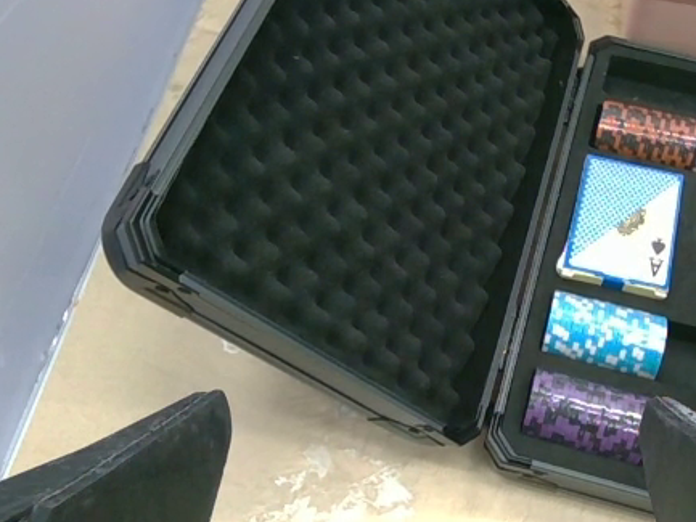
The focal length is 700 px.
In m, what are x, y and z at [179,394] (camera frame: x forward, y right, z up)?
(0.466, -0.106, -0.086)

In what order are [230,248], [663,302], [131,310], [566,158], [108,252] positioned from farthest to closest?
1. [131,310]
2. [566,158]
3. [663,302]
4. [230,248]
5. [108,252]

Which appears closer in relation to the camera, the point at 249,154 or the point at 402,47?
the point at 249,154

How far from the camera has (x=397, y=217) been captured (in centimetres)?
39.4

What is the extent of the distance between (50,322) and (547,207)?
13.58 inches

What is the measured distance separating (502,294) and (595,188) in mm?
97

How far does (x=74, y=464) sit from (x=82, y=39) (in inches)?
19.11

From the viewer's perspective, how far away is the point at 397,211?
395mm

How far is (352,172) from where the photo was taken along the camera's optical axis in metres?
0.378

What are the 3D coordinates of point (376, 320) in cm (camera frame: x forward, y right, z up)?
(37.5, 1.6, -3.2)

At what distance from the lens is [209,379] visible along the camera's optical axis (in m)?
0.468

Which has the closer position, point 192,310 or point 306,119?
point 192,310

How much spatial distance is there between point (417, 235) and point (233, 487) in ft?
0.619

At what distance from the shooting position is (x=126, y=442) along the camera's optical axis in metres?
0.115

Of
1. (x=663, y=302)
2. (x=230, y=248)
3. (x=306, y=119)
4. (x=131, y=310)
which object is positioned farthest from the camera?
(x=131, y=310)

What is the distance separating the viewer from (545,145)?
0.459 metres

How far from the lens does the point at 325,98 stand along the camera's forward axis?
1.212 ft

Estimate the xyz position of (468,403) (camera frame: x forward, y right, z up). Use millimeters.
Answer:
(381, 68, -80)

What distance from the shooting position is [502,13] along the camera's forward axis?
47.5 centimetres

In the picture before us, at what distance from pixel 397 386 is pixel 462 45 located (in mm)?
224

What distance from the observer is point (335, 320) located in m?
0.359

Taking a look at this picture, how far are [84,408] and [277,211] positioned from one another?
21.8 centimetres

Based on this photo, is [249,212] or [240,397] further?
[240,397]
